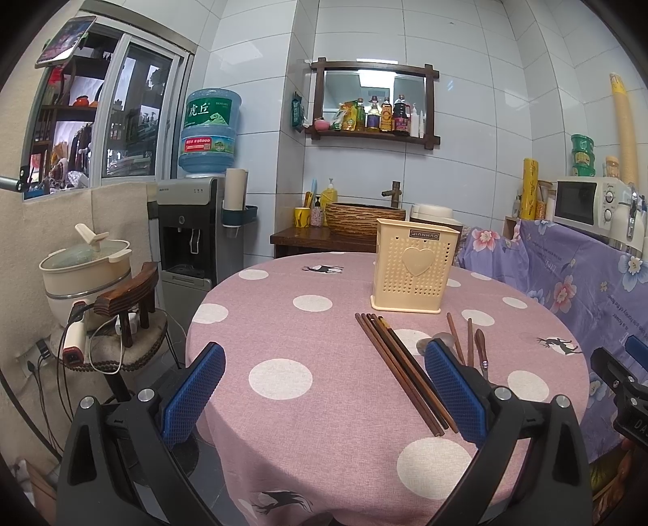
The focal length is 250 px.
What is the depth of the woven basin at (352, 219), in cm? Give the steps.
Actual size ≈ 13.6 cm
Edge pixels: (364, 237), (366, 205)
Apparent size = √((366 - 364)² + (237 - 205)²) = 32 px
Depth = focal length · actual size / apparent size = 250 · 13.6 / 32 = 106.2 cm
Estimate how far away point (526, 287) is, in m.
0.888
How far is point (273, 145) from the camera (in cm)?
101.9
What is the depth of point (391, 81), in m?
1.150
